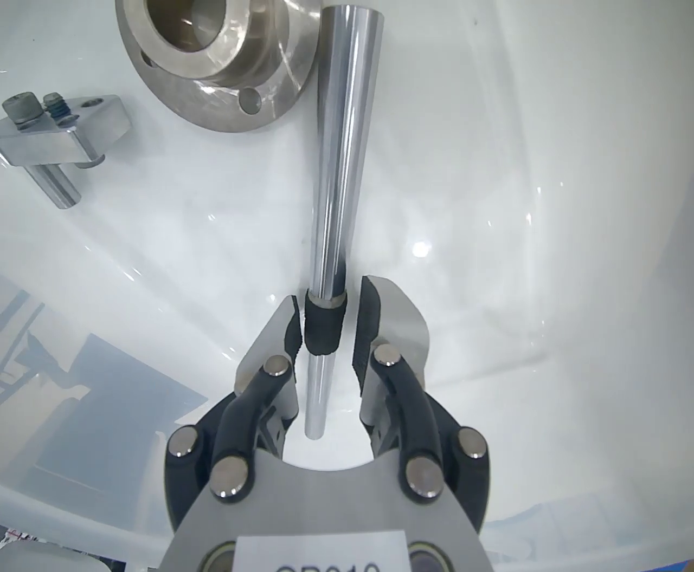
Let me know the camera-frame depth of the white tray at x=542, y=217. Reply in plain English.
The range from the camera to the white tray at x=542, y=217 is 11.9cm.
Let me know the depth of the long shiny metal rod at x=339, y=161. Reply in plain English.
The range from the camera to the long shiny metal rod at x=339, y=161 is 8.6cm.
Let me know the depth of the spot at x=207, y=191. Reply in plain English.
The range from the camera to the spot at x=207, y=191 is 11.9cm.
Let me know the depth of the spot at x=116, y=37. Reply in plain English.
The range from the camera to the spot at x=116, y=37 is 8.8cm.
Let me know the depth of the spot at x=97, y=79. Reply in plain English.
The range from the camera to the spot at x=97, y=79 is 9.5cm.
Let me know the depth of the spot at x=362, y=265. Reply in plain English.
The range from the camera to the spot at x=362, y=265 is 13.6cm.
